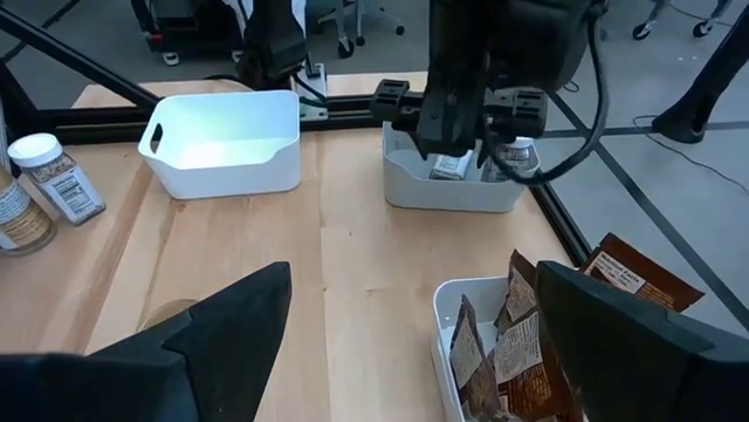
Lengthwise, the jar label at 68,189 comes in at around 6 centimeters.
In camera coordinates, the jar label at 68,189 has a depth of 44 centimeters.
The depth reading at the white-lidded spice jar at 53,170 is 42 centimeters.
